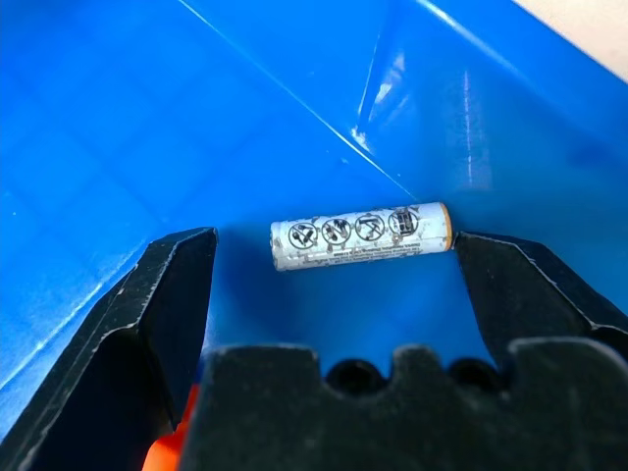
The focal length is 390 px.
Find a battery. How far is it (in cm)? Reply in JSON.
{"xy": [358, 236], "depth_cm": 9.8}
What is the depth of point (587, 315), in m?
0.06
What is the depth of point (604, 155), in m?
0.08
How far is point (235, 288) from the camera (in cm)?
10.3
